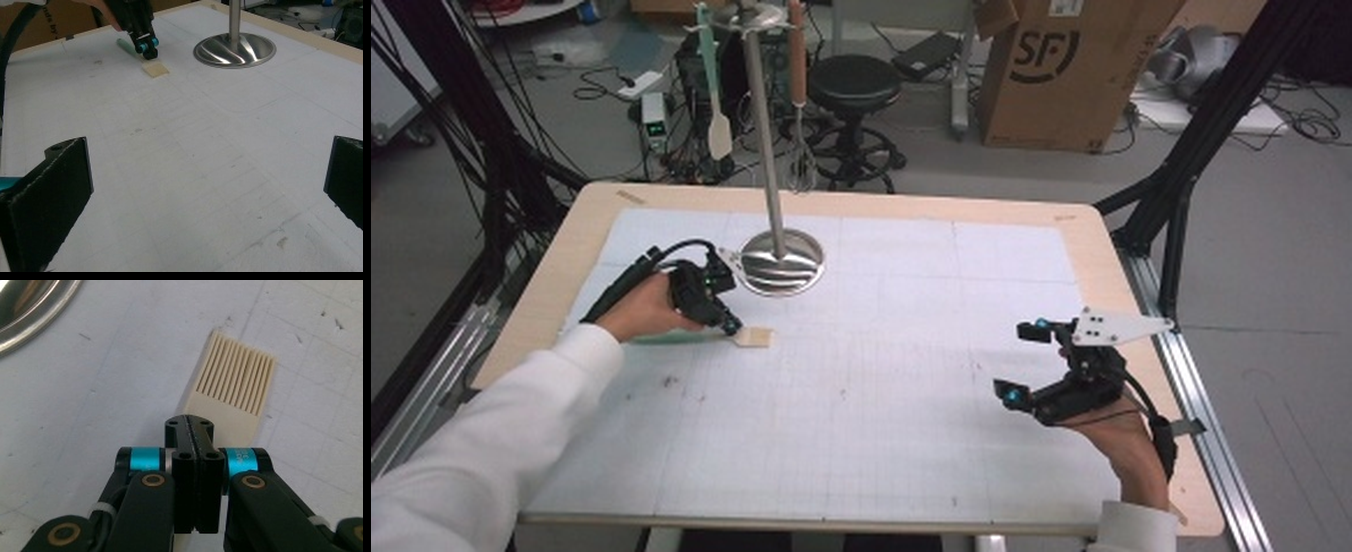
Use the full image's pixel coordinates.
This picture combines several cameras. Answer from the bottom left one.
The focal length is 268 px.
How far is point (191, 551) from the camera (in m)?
0.114
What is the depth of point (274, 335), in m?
0.120
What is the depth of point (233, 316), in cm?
11.9
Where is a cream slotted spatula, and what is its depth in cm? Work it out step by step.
Pixel: (228, 383)
Edges: (191, 377), (264, 409)
Apparent span = √((264 − 191)² + (409 − 377)²) = 80 px
Real span ≈ 3.6 cm
Distance = focal length × real span / apparent span = 268 × 3.6 / 80 = 12.1 cm
